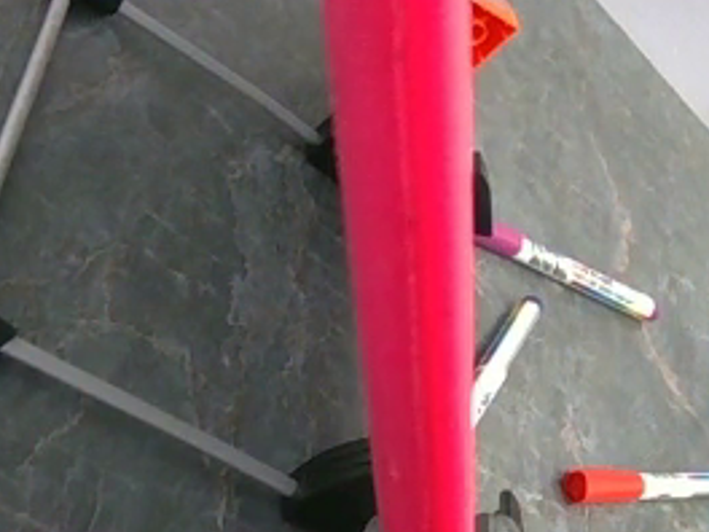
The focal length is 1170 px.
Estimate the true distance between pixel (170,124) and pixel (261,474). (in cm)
approximately 12.0 cm
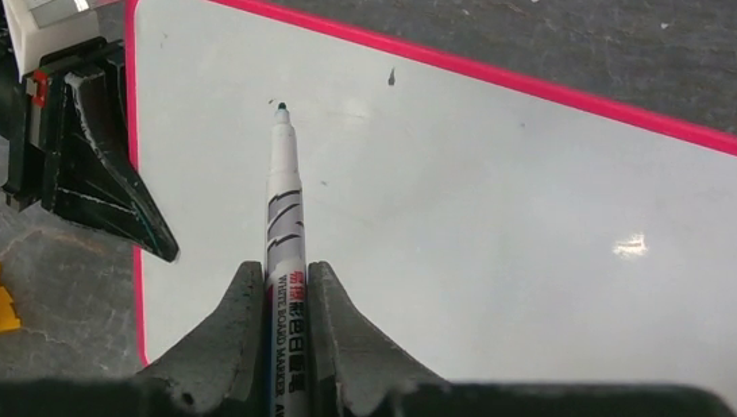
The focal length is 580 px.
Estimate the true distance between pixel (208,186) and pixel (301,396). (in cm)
approximately 23.0 cm
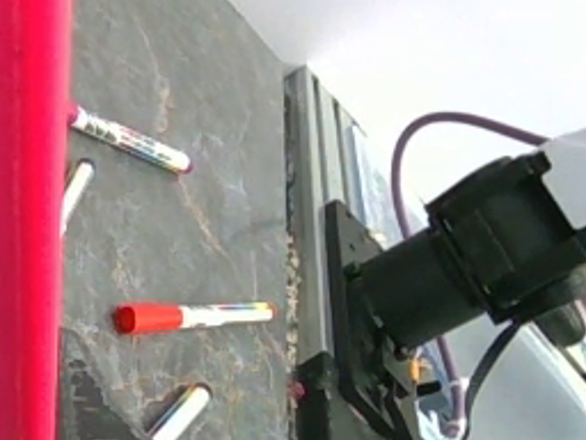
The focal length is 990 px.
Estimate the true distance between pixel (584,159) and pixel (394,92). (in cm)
approximately 36.6 cm
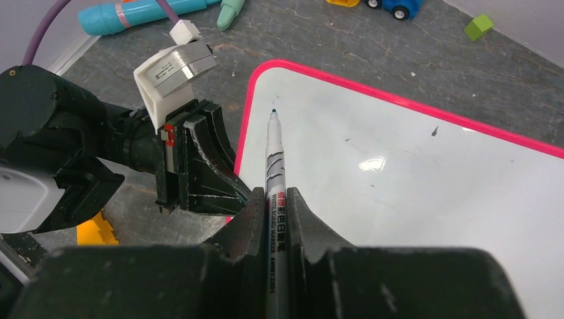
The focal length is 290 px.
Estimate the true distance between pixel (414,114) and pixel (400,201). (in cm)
approximately 7.5 cm
